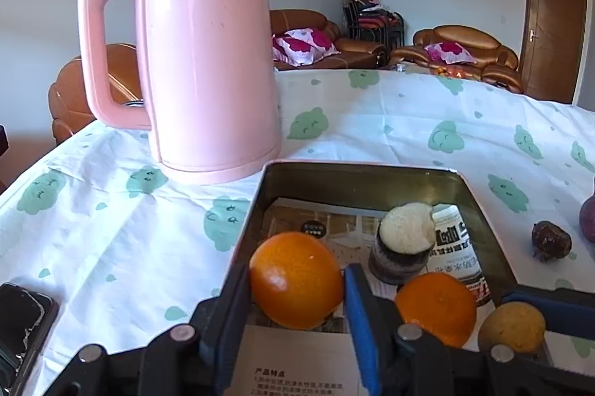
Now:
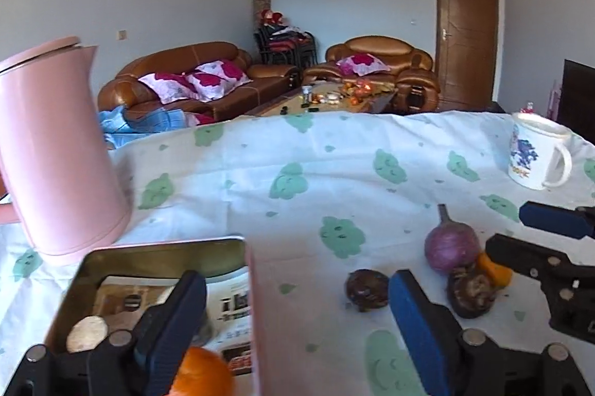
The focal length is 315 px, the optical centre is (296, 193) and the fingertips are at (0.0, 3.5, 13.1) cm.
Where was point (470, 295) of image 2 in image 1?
out of view
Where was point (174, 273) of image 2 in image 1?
[360, 203]
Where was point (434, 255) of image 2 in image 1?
[593, 220]
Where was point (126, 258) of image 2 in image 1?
[314, 177]
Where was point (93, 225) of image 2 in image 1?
[253, 141]
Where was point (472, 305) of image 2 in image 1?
out of view
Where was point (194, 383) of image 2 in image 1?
[458, 306]
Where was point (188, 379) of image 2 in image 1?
[452, 302]
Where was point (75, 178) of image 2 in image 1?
[244, 85]
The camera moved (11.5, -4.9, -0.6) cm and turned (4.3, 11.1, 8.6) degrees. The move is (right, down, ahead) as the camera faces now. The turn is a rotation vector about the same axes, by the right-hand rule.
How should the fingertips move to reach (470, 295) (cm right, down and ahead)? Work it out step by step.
Match in image 1: out of view, so can't triangulate
Depth by eye: about 20.4 cm
Right of the camera: about 13.3 cm
Down from the camera: about 7.8 cm
From the fingertips = (right, down, depth) - fingertips = (13.3, 7.8, 20.4) - (0.0, 3.5, 13.1) = (13.3, 4.3, 7.3) cm
If I closed now, would that point be between the fingertips? no
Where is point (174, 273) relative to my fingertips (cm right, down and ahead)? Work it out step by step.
Match in image 1: (360, 203)
Lens distortion: too large to triangulate
Depth by eye: about 25.6 cm
Right of the camera: about -10.7 cm
Down from the camera: about 7.1 cm
From the fingertips = (right, down, depth) - fingertips = (-10.7, 7.1, 25.6) - (0.0, 3.5, 13.1) = (-10.7, 3.6, 12.5) cm
If I closed now, would that point be between the fingertips? no
